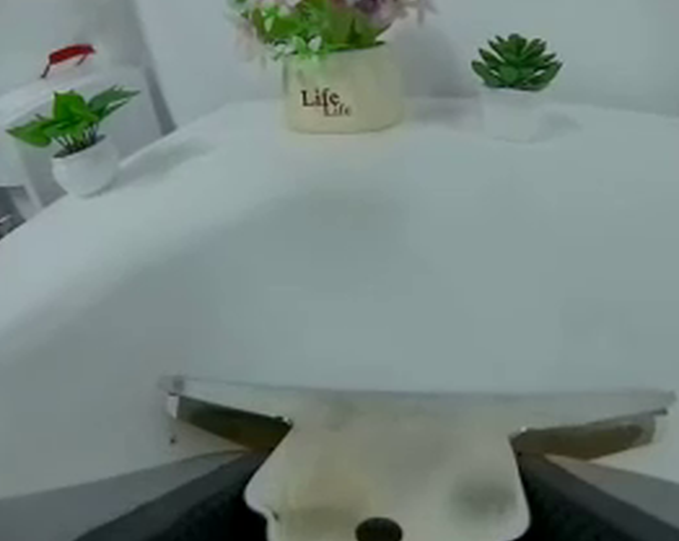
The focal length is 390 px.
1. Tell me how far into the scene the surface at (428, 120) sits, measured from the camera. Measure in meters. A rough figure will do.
The depth is 0.38 m.
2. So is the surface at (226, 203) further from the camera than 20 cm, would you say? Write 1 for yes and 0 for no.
1
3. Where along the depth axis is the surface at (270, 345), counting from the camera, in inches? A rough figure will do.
I'd say 7 in.
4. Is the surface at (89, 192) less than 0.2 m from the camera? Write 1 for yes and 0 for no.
0
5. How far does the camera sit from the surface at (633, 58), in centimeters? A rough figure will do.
It's about 36 cm away.
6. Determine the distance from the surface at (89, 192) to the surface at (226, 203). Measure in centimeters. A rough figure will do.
Somewhere around 16 cm.
